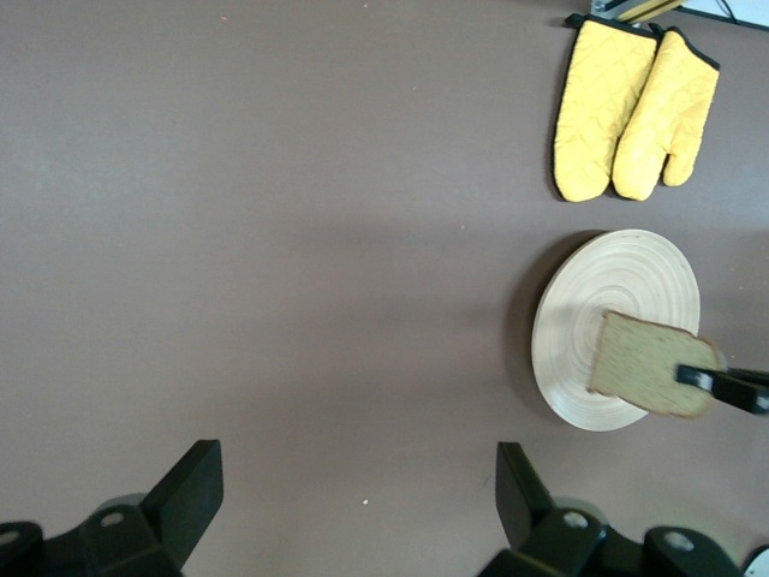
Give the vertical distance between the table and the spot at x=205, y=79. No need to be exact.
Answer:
0 centimeters
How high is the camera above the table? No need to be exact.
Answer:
55 centimeters
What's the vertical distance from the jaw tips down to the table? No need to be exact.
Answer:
41 centimeters
